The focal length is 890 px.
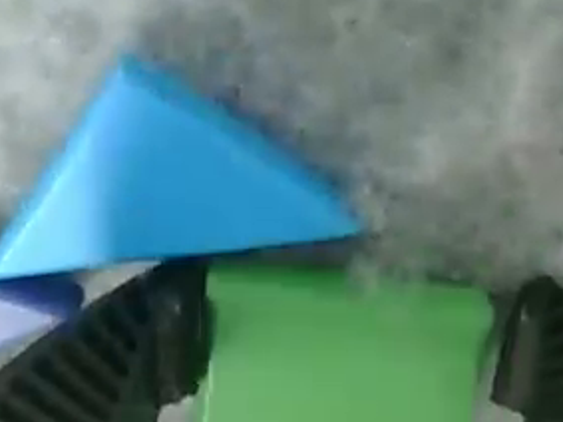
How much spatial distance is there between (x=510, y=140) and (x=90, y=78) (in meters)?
0.051

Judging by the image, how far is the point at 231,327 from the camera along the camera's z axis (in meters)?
0.111

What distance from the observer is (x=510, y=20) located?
0.329ft

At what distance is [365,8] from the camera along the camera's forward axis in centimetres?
10.0

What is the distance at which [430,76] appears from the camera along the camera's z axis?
0.341 ft

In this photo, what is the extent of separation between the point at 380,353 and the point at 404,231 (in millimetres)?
15

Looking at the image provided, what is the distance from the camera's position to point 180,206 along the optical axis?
0.105 meters

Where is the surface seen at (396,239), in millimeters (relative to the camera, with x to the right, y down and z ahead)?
(15, 4, 115)

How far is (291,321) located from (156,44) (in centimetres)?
3.7

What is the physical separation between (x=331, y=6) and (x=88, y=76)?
0.030 meters

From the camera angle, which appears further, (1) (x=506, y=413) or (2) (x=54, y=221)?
(1) (x=506, y=413)

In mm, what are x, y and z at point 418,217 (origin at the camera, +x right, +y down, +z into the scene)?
(17, 1, 113)

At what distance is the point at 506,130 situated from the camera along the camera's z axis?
4.21 inches

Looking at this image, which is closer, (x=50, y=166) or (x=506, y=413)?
(x=50, y=166)

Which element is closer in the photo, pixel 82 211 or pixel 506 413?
pixel 82 211

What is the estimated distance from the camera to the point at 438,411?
11.5 cm

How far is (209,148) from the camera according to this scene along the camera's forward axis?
3.99 inches

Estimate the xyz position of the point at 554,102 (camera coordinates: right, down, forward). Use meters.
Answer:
(0.032, -0.013, 0.105)

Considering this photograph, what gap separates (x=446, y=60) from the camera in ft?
0.338

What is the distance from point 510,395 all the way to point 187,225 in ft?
0.144

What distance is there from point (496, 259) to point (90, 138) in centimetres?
5.3
